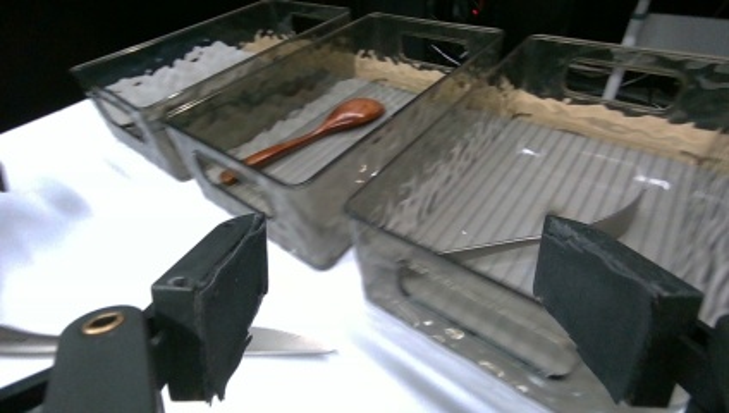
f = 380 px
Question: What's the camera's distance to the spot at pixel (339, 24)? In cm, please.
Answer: 41.3 cm.

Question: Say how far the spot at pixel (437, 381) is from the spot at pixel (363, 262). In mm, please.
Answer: 71 mm.

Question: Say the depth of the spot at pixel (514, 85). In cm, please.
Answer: 32.7 cm.

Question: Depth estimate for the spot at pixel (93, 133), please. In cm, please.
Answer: 43.3 cm.

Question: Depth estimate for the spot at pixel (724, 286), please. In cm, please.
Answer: 14.8 cm.

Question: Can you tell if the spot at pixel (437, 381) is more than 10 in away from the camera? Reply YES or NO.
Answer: NO.

